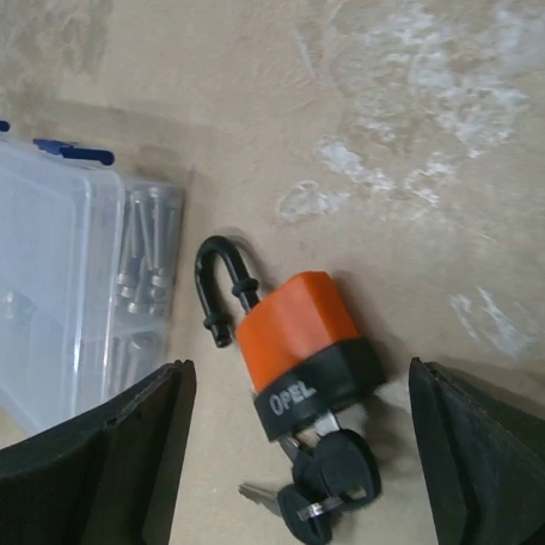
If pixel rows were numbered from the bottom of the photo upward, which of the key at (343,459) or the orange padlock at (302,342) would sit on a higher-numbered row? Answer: the orange padlock
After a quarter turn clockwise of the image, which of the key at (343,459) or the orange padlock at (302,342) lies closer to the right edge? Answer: the orange padlock
